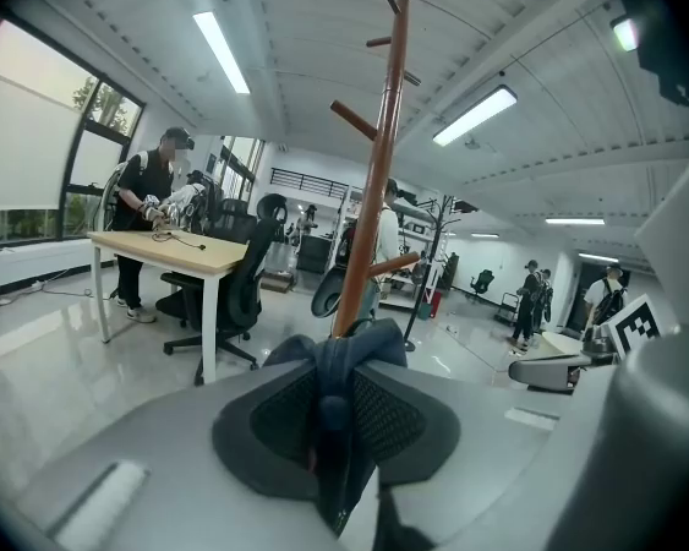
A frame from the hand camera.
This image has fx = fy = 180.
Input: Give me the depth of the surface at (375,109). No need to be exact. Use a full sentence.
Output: The estimated depth of the surface at (375,109) from the camera is 78 inches.
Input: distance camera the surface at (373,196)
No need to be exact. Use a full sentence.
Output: The camera sees the surface at (373,196) at a depth of 10 inches.
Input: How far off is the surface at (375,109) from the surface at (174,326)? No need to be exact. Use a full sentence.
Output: In the real scene, the surface at (174,326) and the surface at (375,109) are separated by 133 inches, point to point.
